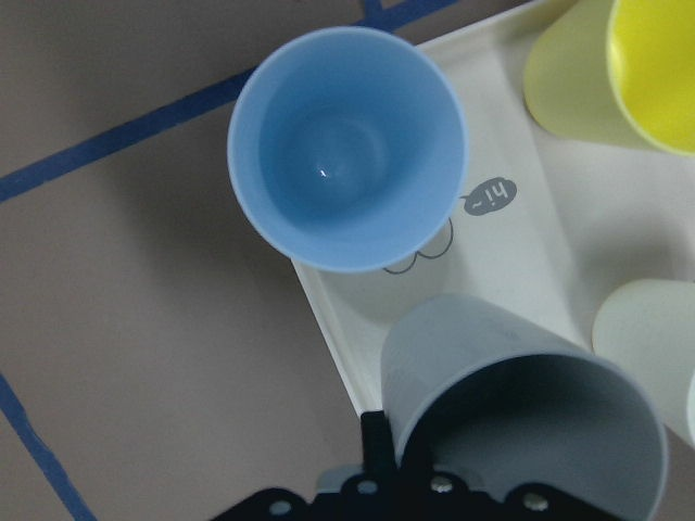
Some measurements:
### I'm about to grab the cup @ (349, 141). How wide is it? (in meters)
0.073 meters

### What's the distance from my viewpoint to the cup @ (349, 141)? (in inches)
9.2 inches

